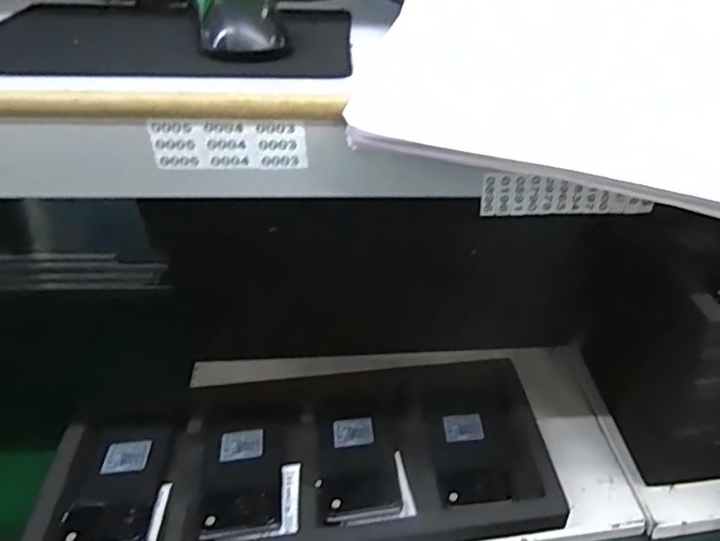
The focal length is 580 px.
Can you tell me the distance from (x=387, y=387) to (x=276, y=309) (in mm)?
262

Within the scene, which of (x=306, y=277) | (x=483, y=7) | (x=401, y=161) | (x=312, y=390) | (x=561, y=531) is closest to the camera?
(x=401, y=161)

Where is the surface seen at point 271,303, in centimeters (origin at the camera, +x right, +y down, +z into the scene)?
(-12.2, 5.1, 85.9)

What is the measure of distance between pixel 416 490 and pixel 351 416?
11.9cm

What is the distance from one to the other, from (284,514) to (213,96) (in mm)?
375

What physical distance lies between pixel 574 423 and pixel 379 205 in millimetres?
416

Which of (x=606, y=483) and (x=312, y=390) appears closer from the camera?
(x=606, y=483)

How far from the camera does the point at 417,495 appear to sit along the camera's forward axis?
0.547m

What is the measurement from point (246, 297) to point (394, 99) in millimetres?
514

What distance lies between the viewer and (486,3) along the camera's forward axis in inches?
16.90

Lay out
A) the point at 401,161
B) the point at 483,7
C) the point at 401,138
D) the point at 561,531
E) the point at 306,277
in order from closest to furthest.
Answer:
the point at 401,138 → the point at 401,161 → the point at 483,7 → the point at 561,531 → the point at 306,277

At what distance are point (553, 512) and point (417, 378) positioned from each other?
221 mm

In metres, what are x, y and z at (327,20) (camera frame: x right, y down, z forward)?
(-0.023, -0.207, 0.525)

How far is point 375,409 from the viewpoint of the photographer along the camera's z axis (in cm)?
64.0

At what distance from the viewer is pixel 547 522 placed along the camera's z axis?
0.512 meters

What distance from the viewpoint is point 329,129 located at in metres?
0.375

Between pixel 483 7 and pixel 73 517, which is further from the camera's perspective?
pixel 73 517

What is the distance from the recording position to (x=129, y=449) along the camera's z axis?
2.014 ft

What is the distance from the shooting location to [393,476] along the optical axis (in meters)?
0.569

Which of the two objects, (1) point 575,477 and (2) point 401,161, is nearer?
(2) point 401,161

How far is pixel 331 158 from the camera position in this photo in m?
0.385

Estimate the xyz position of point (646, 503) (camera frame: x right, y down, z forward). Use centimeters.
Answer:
(29.1, 23.7, 53.5)

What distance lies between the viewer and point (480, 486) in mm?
545
